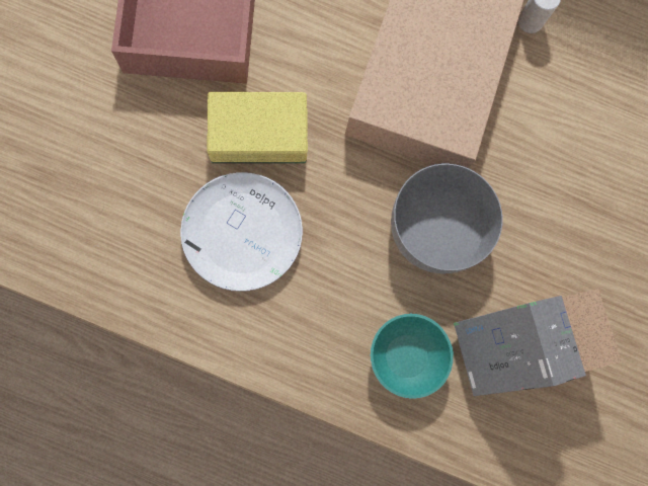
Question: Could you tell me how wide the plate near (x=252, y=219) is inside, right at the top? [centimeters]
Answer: 13.4

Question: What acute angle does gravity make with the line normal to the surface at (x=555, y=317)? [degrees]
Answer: 27

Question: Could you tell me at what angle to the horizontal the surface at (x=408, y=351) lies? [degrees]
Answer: 0

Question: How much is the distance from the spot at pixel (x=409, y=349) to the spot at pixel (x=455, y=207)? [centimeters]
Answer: 17.7

